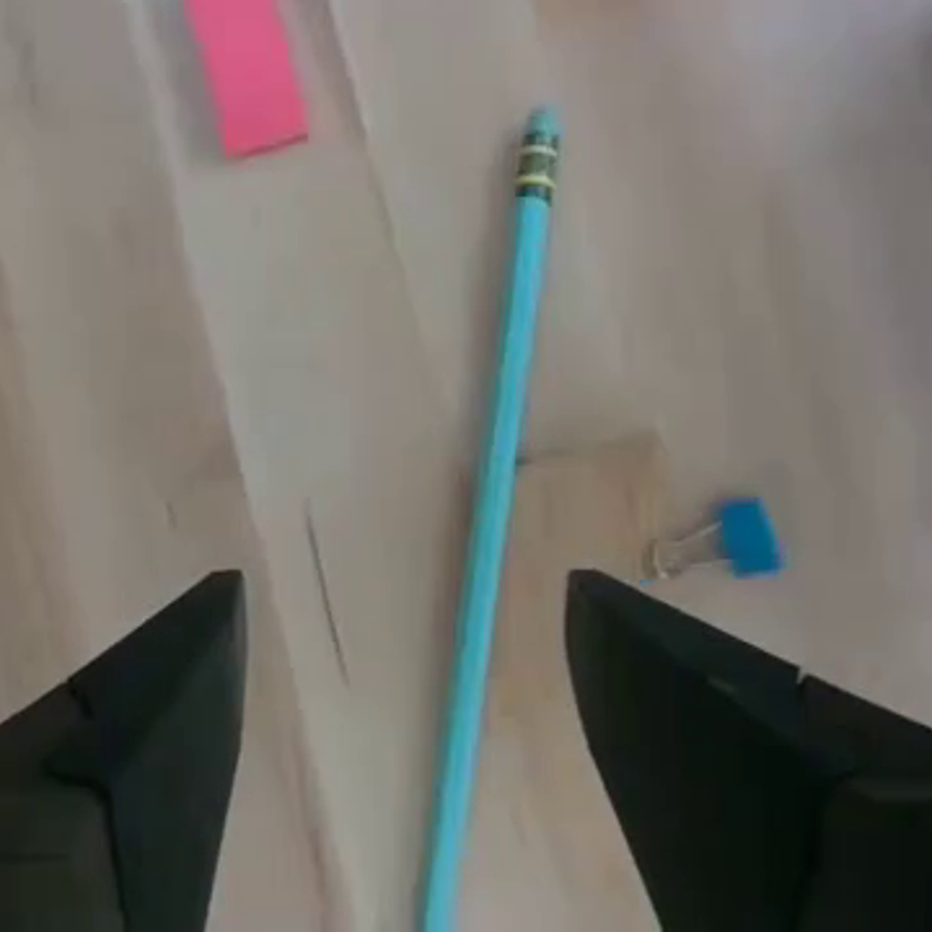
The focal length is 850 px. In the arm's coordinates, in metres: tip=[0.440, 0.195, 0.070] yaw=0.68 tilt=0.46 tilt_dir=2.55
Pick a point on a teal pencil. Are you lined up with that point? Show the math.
Teal pencil: pixel (488, 493)
Going straight down, the gripper lands at: (445, 579)
Gap right in the image ≈ 0.009 m
Gap up in the image ≈ 0.018 m
Image right, in the arm's axes = (cos(yaw), sin(yaw)) = (cos(0.68), sin(0.68)) = (0.778, 0.629)
Image up, in the arm's axes = (-sin(yaw), cos(yaw)) = (-0.629, 0.778)
Move = gap right × image right + gap up × image up = 0.009 × (0.778, 0.629) + 0.018 × (-0.629, 0.778) = (-0.004, 0.020) m
Goal = tip + move = (0.440, 0.195) + (-0.004, 0.020) = (0.436, 0.215) m
Length of the move = √((-0.004)² + 0.020²) = 0.02040 m
Lined up (within 0.02 m)? 0.02040 ≥ 0.02, so no
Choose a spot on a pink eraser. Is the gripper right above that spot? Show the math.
Pink eraser: pixel (242, 73)
Going straight down, the gripper lands at: (445, 579)
Gap right in the image ≈ -0.046 m
Gap up in the image ≈ 0.115 m
Image right, in the arm's axes = (cos(yaw), sin(yaw)) = (cos(0.68), sin(0.68)) = (0.778, 0.629)
Image up, in the arm's axes = (-sin(yaw), cos(yaw)) = (-0.629, 0.778)
Move = gap right × image right + gap up × image up = -0.046 × (0.778, 0.629) + 0.115 × (-0.629, 0.778) = (-0.108, 0.061) m
Goal = tip + move = (0.440, 0.195) + (-0.108, 0.061) = (0.332, 0.256) m
Length of the move = √((-0.108)² + 0.061²) = 0.124 m
Lined up (within 0.02 m)? 0.124 ≥ 0.02, so no
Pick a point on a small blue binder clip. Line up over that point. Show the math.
Small blue binder clip: pixel (733, 539)
Going straight down, the gripper lands at: (445, 579)
Gap right in the image ≈ 0.060 m
Gap up in the image ≈ 0.008 m
Image right, in the arm's axes = (cos(yaw), sin(yaw)) = (cos(0.68), sin(0.68)) = (0.778, 0.629)
Image up, in the arm's axes = (-sin(yaw), cos(yaw)) = (-0.629, 0.778)
Move = gap right × image right + gap up × image up = 0.060 × (0.778, 0.629) + 0.008 × (-0.629, 0.778) = (0.042, 0.044) m
Goal = tip + move = (0.440, 0.195) + (0.042, 0.044) = (0.482, 0.239) m
Length of the move = √(0.042² + 0.044²) = 0.061 m
Already lined up (within 0.02 m)? 0.061 ≥ 0.02, so no
